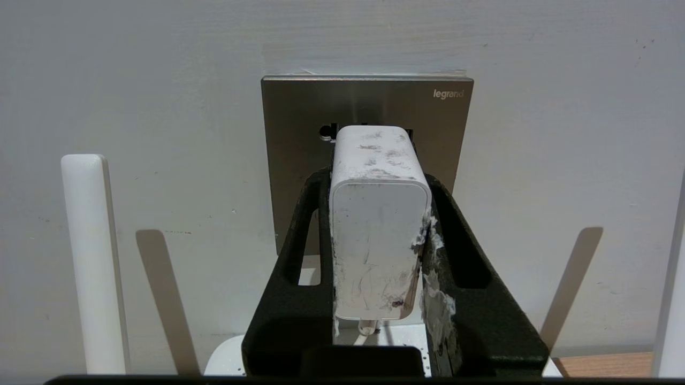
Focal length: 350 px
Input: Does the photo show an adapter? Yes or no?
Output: yes
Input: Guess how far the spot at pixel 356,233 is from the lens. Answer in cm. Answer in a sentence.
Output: I'd say 9.0 cm.
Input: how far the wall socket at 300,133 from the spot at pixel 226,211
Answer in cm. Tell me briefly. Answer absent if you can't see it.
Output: 6.0 cm
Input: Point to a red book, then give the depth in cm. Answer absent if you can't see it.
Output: absent
